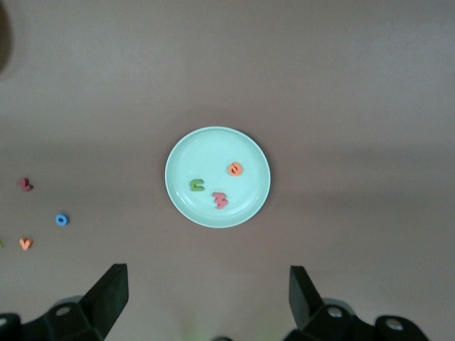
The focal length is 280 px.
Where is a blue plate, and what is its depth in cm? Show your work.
Pixel: (202, 156)
Opposite edges: (165, 177), (270, 177)
Span in the image = 270 - 165 = 105 px
Physical span: about 19.9 cm
Distance from the camera = focal length * physical span / span in the image = 280 * 19.9 / 105 = 53.1 cm
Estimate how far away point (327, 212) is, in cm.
54.8
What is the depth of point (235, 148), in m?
0.519
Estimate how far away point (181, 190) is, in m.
0.548
